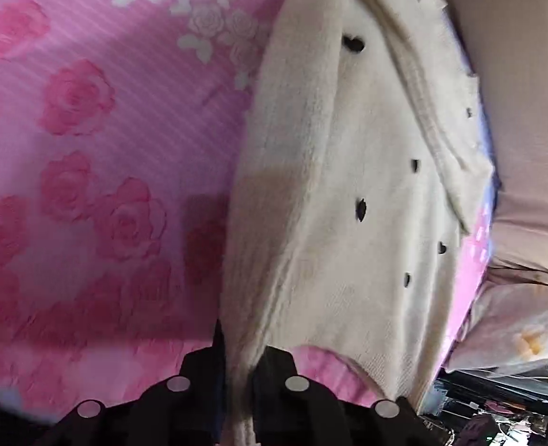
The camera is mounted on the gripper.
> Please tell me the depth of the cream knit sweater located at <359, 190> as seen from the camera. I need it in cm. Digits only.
20.8
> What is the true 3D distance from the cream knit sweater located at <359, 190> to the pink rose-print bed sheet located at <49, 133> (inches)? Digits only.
7.6
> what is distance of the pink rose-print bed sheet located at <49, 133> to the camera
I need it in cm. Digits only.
9.4
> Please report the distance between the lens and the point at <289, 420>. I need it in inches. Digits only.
2.6
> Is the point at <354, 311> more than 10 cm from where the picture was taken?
yes
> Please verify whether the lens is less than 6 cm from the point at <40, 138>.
no
